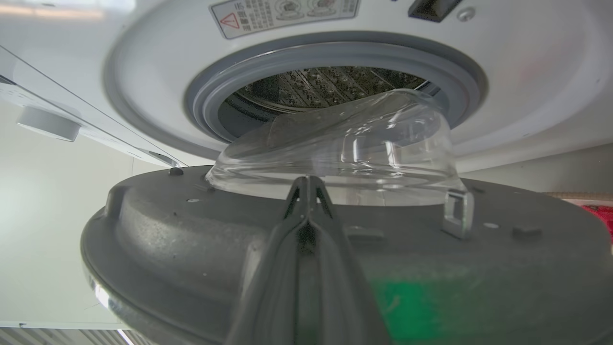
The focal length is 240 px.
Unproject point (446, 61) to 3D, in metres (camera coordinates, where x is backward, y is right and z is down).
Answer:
(-0.173, 0.105, -0.082)

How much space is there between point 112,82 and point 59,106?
9.7cm

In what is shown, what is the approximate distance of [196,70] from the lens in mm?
178

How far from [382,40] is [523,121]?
227mm

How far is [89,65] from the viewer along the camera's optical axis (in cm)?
14.7

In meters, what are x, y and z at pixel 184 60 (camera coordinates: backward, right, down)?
(-0.165, -0.084, -0.079)

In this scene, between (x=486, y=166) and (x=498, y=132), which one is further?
(x=486, y=166)

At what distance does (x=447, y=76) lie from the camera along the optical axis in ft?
0.628

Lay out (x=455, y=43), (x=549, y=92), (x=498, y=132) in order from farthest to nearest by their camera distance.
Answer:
(x=498, y=132), (x=549, y=92), (x=455, y=43)

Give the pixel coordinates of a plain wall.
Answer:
(43, 230)

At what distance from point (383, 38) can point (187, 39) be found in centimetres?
12.4

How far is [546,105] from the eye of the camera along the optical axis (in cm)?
21.5

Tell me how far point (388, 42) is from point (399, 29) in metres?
0.012

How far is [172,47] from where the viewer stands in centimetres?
14.8

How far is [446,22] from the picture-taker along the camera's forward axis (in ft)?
0.443

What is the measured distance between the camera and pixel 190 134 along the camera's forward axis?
0.321 m

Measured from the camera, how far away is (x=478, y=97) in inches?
8.71

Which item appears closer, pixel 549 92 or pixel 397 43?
pixel 397 43
